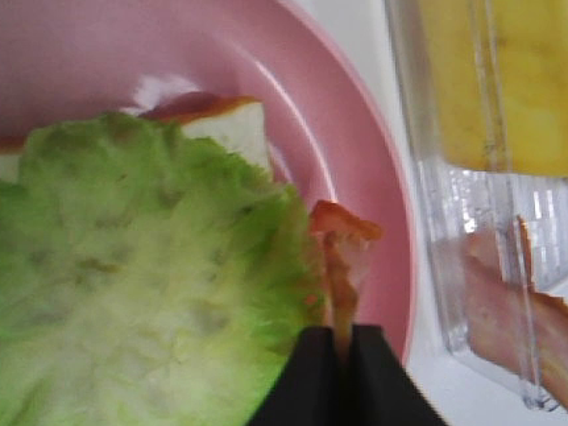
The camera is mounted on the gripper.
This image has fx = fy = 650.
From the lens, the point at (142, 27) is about 189 millimeters away.
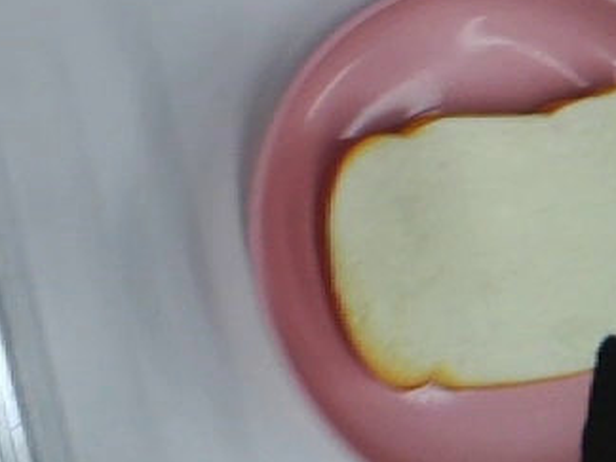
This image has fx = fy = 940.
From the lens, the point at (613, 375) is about 121 millimeters away.
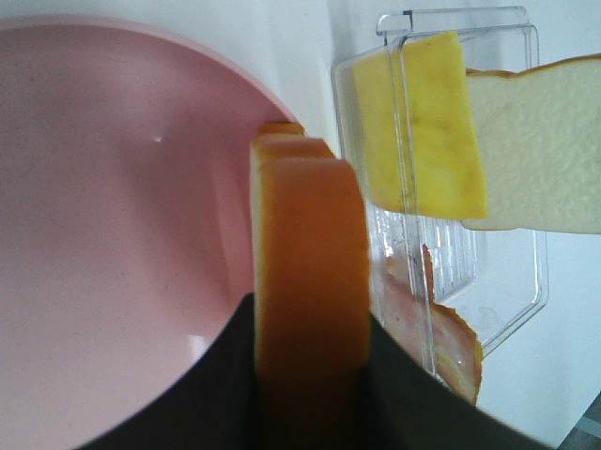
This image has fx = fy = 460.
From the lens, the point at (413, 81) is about 209 millimeters away.
